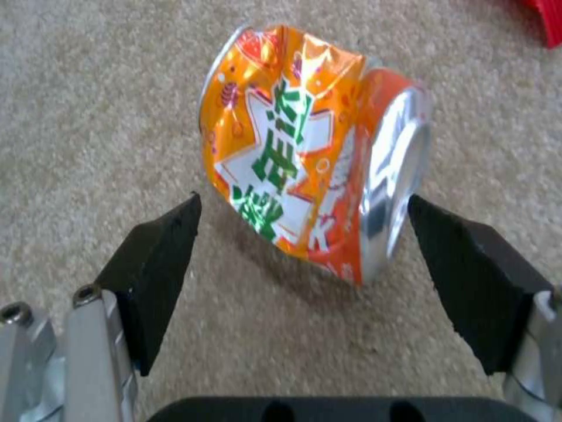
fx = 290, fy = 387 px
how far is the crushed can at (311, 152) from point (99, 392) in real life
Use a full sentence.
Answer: From point (99, 392) to the crushed can at (311, 152) it is 10.0cm.
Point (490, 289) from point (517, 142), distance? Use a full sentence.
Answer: Point (490, 289) and point (517, 142) are 10.5cm apart.
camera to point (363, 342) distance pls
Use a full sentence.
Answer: In camera coordinates, point (363, 342) has a depth of 13.4cm.
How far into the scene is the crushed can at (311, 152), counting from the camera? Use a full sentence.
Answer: Measured from the camera, the crushed can at (311, 152) is 12.9cm away.
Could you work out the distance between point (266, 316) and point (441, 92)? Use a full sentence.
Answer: The distance from point (266, 316) to point (441, 92) is 14.1cm.
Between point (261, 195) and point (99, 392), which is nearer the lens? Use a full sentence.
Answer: In the depth comparison of point (99, 392) and point (261, 195), the closer one is point (99, 392).
